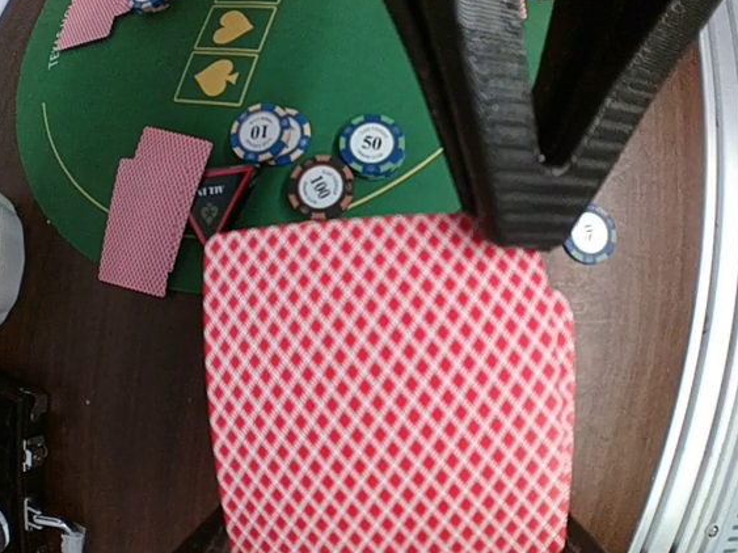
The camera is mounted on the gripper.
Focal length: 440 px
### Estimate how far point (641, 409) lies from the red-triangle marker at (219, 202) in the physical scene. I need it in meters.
I'd say 0.309 m.

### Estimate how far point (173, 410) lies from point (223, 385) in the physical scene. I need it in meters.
I'd say 0.231 m.

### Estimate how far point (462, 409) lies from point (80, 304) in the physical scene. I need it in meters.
I'd say 0.310 m.

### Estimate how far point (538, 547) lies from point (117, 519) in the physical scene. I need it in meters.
I'd say 0.329 m.

